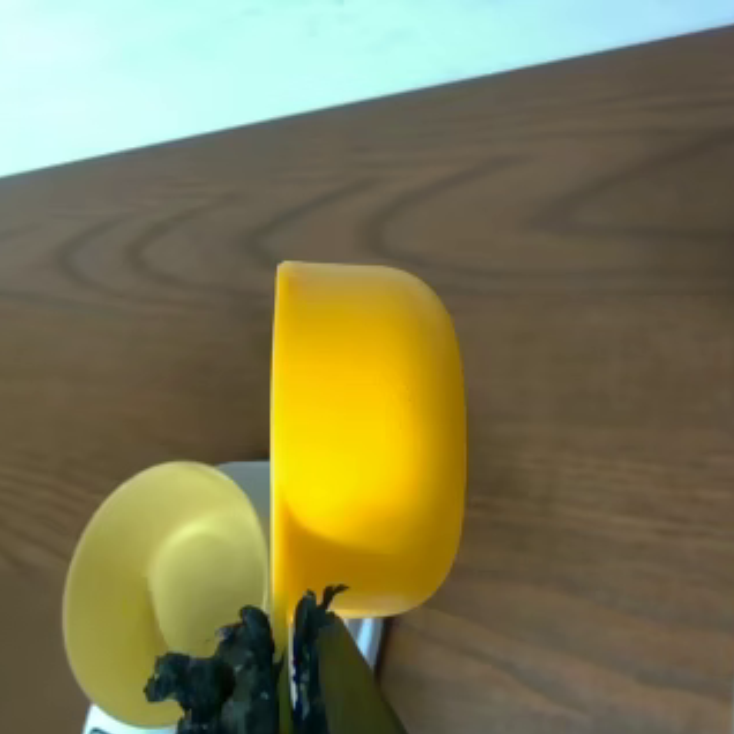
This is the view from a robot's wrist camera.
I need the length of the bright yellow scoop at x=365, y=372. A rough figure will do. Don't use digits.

Two inches

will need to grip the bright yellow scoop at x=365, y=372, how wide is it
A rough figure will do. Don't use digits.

One inch

